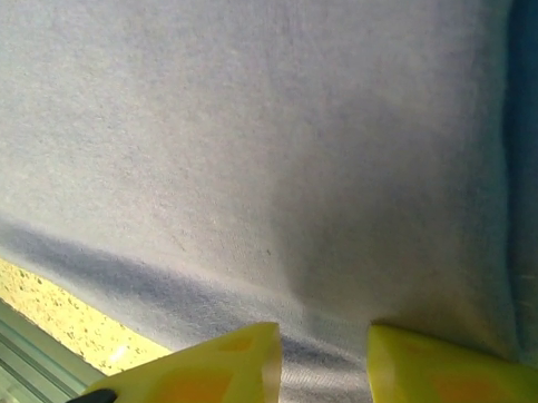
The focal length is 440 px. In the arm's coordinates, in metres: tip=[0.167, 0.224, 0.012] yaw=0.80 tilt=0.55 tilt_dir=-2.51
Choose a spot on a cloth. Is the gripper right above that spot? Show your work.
Cloth: pixel (242, 116)
Going straight down, the gripper lands at: (334, 335)
Gap right in the picture ~ -0.019 m
Gap up in the picture ~ 0.047 m
Picture right, in the arm's axes = (cos(yaw), sin(yaw)) = (cos(0.80), sin(0.80)) = (0.697, 0.717)
Picture up, in the arm's axes = (-sin(yaw), cos(yaw)) = (-0.717, 0.697)
Move = gap right * picture right + gap up * picture up = -0.019 * (0.697, 0.717) + 0.047 * (-0.717, 0.697) = (-0.047, 0.019) m
Target = tip + move = (0.167, 0.224) + (-0.047, 0.019) = (0.120, 0.243) m
Distance to move = sqrt((-0.047)**2 + 0.019**2) = 0.051 m
Lined up (within 0.02 m)? 0.051 >= 0.02, so no
